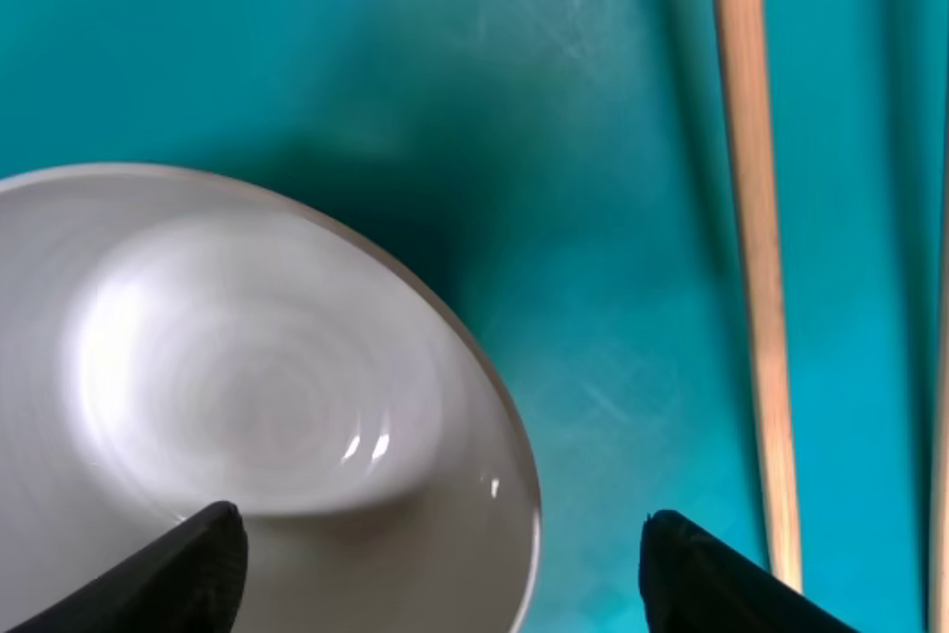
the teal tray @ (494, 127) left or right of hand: Right
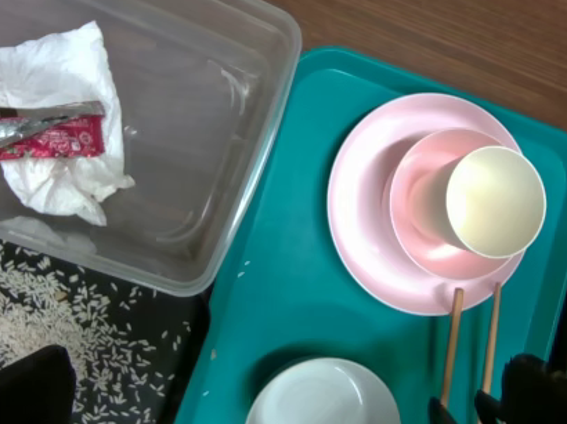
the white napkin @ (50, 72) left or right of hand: Left
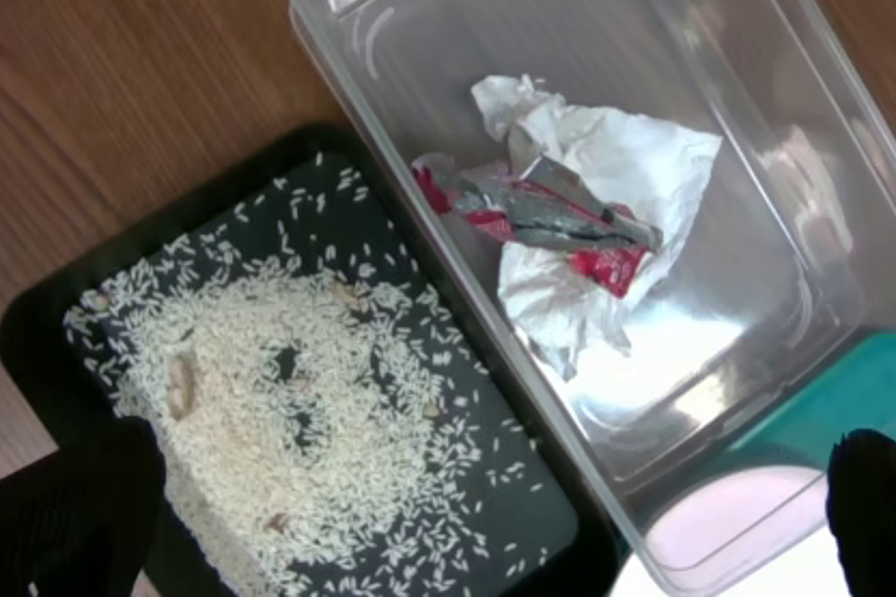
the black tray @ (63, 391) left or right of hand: Left
